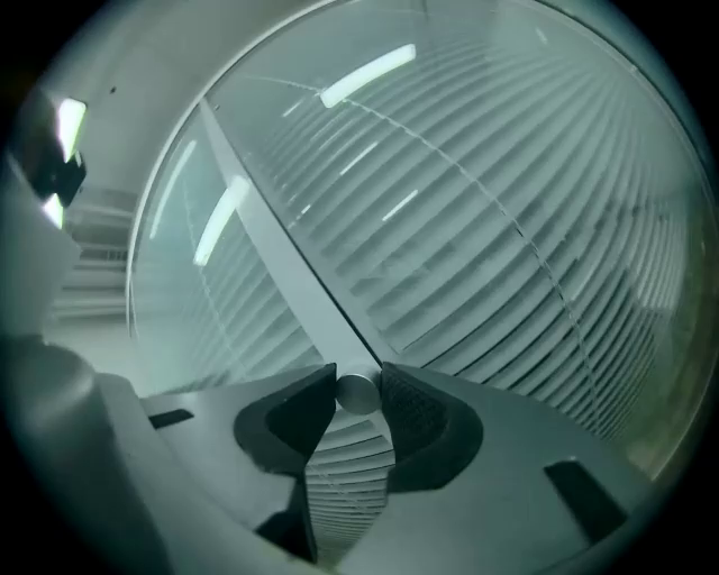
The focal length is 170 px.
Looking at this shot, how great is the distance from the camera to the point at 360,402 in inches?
3.89

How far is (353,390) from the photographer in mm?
99

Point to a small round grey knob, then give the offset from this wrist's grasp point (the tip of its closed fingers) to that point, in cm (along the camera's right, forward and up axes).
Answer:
(356,392), offset (0.5, -0.8, -1.9)

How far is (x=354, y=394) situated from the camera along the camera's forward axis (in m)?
0.099

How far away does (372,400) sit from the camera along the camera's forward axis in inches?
3.85
